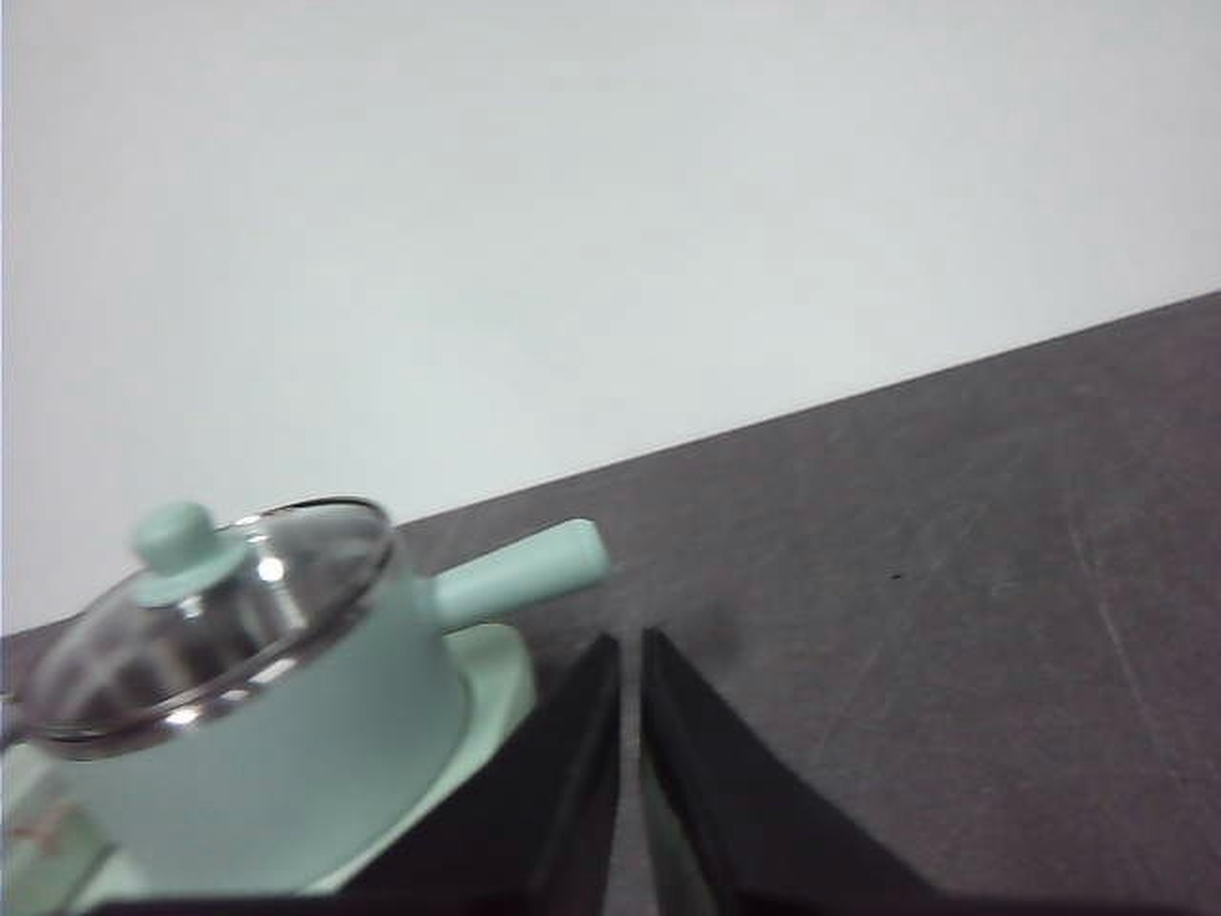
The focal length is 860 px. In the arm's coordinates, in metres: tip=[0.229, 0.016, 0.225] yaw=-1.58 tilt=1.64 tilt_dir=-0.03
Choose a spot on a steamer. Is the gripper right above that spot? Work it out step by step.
Steamer: pixel (269, 733)
Spot straight below the gripper: below the image
Offset right in the image ~ -0.162 m
Offset up in the image ~ 0.158 m
Image right, in the arm's axes = (cos(yaw), sin(yaw)) = (cos(-1.58), sin(-1.58)) = (-0.009, -1.000)
Image up, in the arm's axes = (-sin(yaw), cos(yaw)) = (1.000, -0.009)
Move = offset right * image right + offset up * image up = -0.162 * (-0.009, -1.000) + 0.158 * (1.000, -0.009) = (0.159, 0.161) m
Target = tip + move = (0.229, 0.016) + (0.159, 0.161) = (0.388, 0.177) m
Length of the move = sqrt(0.159**2 + 0.161**2) = 0.226 m
Lined up (within 0.02 m)? 0.226 >= 0.02, so no
